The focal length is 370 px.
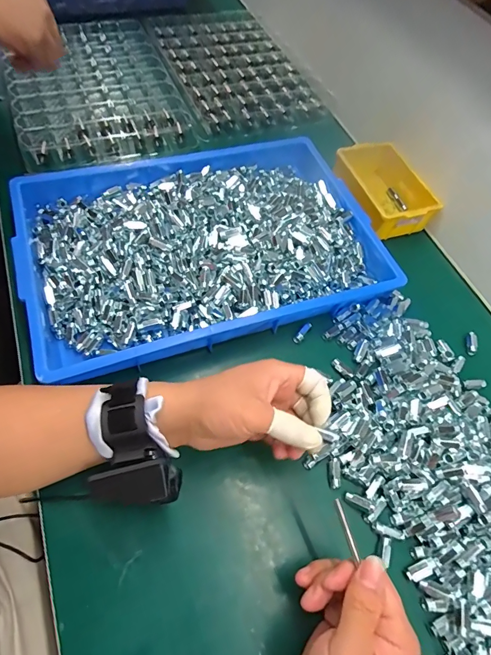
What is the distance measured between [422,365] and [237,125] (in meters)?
0.487

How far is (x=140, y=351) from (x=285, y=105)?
0.540 metres

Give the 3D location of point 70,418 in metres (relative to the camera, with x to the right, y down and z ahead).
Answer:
(-0.150, 0.079, 0.313)

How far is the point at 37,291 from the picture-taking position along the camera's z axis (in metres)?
0.397

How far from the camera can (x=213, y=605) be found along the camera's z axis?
0.998 ft

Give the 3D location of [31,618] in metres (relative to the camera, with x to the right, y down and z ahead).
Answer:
(-0.235, 0.320, 0.394)

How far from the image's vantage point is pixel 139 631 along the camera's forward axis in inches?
11.41

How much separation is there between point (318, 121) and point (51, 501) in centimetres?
71.7

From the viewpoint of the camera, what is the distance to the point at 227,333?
1.311ft

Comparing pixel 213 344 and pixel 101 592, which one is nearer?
pixel 101 592

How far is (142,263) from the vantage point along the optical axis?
43.1cm

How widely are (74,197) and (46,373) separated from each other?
0.262 m

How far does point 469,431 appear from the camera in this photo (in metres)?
0.391

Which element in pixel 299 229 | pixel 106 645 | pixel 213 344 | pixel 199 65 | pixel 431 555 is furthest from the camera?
pixel 199 65

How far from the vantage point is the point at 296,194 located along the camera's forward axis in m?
0.518

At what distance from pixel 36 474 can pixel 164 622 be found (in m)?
0.163

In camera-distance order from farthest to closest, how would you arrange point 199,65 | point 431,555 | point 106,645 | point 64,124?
point 199,65
point 64,124
point 431,555
point 106,645

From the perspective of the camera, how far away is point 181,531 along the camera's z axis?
325 mm

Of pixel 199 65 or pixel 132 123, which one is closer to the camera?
pixel 132 123

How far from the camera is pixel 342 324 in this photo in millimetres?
458

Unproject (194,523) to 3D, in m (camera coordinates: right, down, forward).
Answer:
(-0.046, 0.178, 0.329)

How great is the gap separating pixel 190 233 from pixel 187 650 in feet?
1.342

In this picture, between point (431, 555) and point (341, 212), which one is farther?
point (341, 212)
